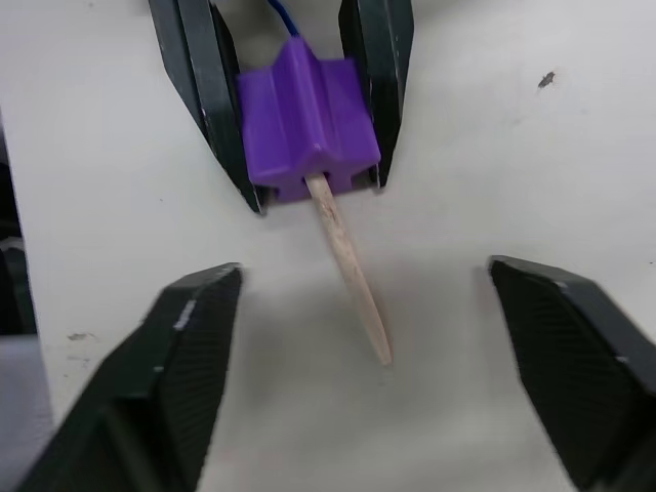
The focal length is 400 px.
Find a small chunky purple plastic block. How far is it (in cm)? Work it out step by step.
Location: (305, 125)
Opposite edges: (293, 38), (315, 173)
Apparent span = sqrt((315 - 293)**2 + (173 - 38)**2) = 137 px
Real span ~ 3.1 cm
Distance = focal length * real span / apparent span = 400 * 3.1 / 137 = 9.1 cm
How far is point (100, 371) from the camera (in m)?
0.061
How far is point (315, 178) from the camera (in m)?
0.102
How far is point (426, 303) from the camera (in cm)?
10.7
